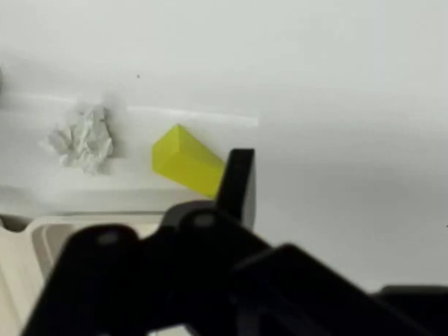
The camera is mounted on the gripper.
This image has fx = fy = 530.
What's the grasp width for the tissue @ x=77, y=141?
0.042 m
distance camera the tissue @ x=77, y=141
0.373 m
